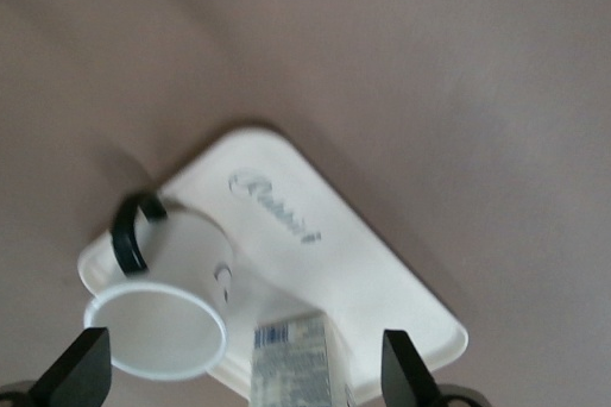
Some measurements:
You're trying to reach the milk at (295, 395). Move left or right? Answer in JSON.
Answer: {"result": "right"}
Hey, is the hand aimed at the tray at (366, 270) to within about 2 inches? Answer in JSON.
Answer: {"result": false}
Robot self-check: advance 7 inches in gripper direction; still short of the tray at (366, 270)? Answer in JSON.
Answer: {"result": true}
